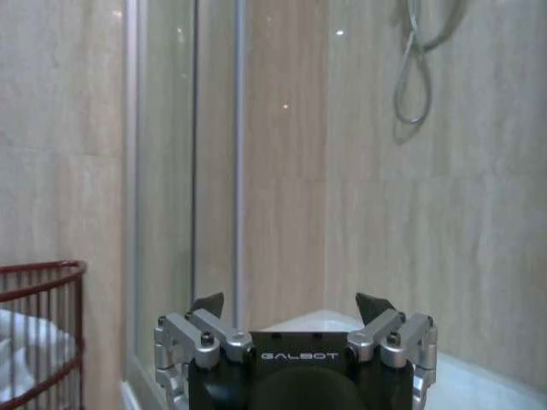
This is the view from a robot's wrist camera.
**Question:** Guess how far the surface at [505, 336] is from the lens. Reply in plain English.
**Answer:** Looking through the camera, the surface at [505, 336] is about 81.4cm away.

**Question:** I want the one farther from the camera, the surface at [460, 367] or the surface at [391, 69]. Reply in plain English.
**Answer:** Looking at the surface at [460, 367] and the surface at [391, 69], the one further back is the surface at [391, 69].

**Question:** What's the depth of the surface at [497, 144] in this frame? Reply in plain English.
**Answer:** From where the picture was taken, the surface at [497, 144] is about 83.6cm away.

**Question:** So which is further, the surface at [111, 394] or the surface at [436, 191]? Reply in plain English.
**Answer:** Between the surface at [111, 394] and the surface at [436, 191], the greater distance from the camera belongs to the surface at [436, 191].

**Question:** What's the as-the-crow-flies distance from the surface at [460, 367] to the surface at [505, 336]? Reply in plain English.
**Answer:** The real-world distance between the surface at [460, 367] and the surface at [505, 336] is approximately 15.0cm.

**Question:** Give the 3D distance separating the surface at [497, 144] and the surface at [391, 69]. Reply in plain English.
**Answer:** The actual distance between the surface at [497, 144] and the surface at [391, 69] is close to 42.1cm.

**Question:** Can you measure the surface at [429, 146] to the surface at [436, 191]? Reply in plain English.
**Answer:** The segment joining the surface at [429, 146] and the surface at [436, 191] has a length of 12.3cm.

